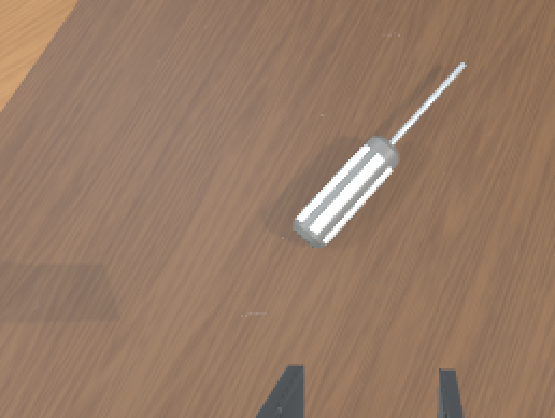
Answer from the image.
Tell me the distance from the viewpoint to the screwdriver at pixel column 356, row 182. Give it in mm.
262 millimeters
Is the point at column 65, row 296 farther from the camera than the point at column 528, row 352, or is it the other way around?
the point at column 65, row 296
Let me know the depth of the point at column 416, row 220. Give it in mm.
269 millimeters
